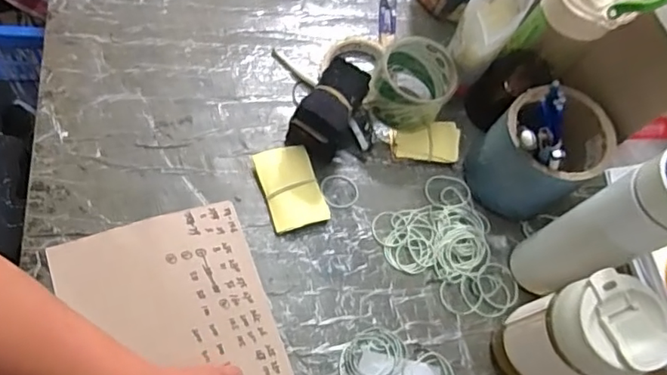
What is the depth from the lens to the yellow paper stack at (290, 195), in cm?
60.7
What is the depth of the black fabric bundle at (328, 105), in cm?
59.9
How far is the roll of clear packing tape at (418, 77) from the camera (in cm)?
62.2
